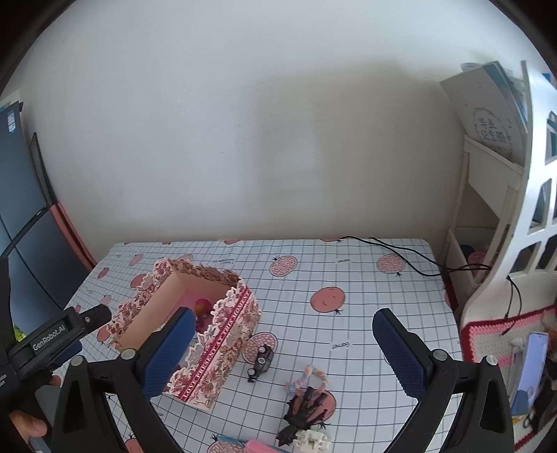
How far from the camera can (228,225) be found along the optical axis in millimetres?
681

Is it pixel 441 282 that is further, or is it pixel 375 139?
pixel 375 139

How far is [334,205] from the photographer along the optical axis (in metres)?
0.550

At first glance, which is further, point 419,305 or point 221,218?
point 221,218

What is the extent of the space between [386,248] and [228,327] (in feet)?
1.334

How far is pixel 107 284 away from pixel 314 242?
0.753 metres

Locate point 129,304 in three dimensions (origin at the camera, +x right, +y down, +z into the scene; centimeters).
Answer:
(-31.8, 12.1, 35.4)

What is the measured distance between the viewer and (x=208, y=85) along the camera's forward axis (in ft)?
1.328

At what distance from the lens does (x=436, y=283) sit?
0.377 meters

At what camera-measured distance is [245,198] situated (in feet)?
1.976

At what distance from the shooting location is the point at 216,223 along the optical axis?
68.7 cm

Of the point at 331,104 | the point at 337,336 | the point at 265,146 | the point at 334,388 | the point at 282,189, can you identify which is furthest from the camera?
the point at 282,189

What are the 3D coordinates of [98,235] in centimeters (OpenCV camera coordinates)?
(-116.6, -7.5, 99.2)

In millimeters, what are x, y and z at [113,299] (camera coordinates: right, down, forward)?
(-554, 173, 531)

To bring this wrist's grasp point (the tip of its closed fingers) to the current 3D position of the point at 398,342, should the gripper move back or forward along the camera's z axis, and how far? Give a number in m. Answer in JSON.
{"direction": "back", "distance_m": 0.053}

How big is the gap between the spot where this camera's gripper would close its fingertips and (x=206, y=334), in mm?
208

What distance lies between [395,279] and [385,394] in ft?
0.816

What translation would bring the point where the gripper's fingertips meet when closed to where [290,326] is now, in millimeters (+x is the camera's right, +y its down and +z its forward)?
(15, 115, 260)

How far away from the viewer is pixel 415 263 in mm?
437

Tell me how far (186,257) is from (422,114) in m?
0.757

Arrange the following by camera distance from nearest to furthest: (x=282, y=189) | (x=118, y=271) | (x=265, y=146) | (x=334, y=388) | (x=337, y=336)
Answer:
1. (x=334, y=388)
2. (x=337, y=336)
3. (x=265, y=146)
4. (x=282, y=189)
5. (x=118, y=271)

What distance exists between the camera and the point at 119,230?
88.0 centimetres

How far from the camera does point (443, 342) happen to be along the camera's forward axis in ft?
0.916

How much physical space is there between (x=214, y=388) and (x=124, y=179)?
2.660 feet

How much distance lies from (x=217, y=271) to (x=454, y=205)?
24.16 inches

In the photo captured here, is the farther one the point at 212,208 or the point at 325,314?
the point at 212,208

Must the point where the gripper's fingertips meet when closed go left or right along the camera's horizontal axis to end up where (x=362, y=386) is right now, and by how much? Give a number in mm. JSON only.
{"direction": "right", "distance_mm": 126}
